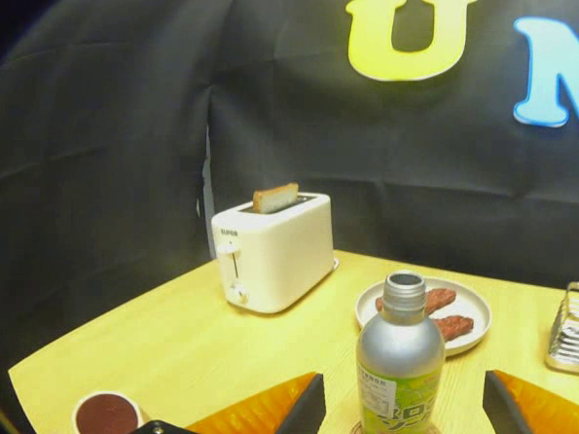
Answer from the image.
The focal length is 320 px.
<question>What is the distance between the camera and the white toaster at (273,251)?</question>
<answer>about 0.479 m</answer>
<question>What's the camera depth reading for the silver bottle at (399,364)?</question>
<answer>about 0.149 m</answer>
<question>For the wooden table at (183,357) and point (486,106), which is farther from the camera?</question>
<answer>point (486,106)</answer>
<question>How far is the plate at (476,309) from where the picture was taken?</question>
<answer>about 0.365 m</answer>
